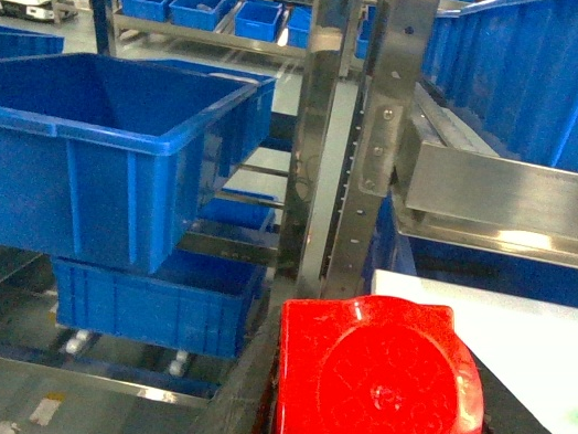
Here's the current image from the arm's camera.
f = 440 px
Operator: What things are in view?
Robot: Several blue plastic bins, a metal frame, a shiny red rounded object and a flat white item are in view.
Operator: How far from the camera would you say the surface at (x=490, y=316) is? Tell me briefly.
Robot: Depth: 49.4 centimetres.
Operator: Ranking the surface at (x=30, y=49) and the spot at (x=371, y=390) by distance from the camera, which comes out farther? Answer in a sentence.
Robot: The surface at (x=30, y=49) is further away.
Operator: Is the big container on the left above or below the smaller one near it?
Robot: Above
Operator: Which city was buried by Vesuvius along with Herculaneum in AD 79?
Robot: Pompeii was buried by the eruption of Vesuvius.
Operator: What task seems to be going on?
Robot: Possibly picking or sorting items
